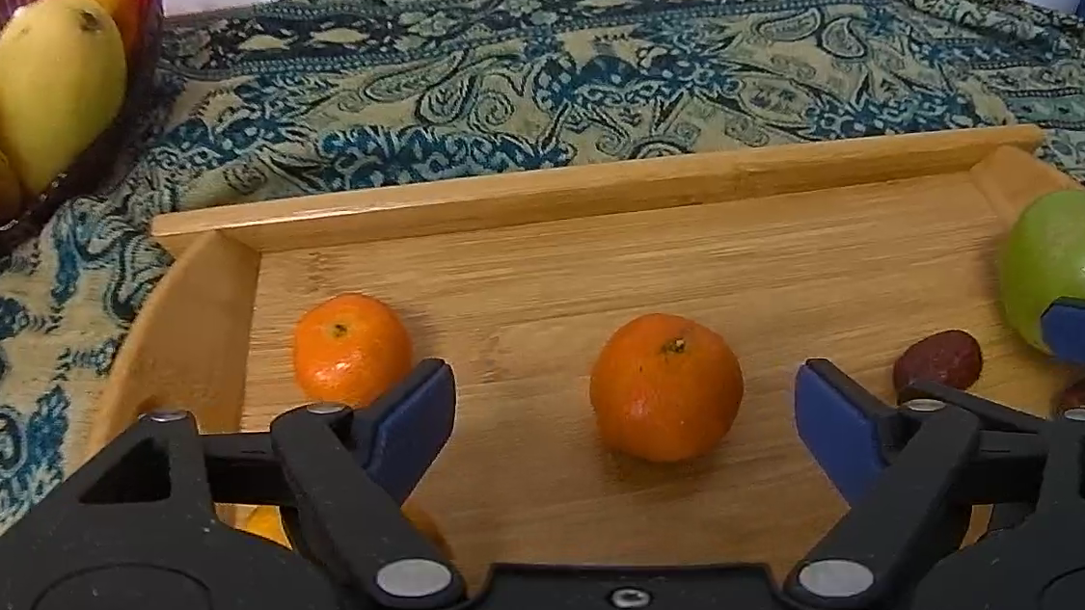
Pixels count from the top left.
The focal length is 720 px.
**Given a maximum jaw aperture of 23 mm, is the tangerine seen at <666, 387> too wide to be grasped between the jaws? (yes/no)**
yes

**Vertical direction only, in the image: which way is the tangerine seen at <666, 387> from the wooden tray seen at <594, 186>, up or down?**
down

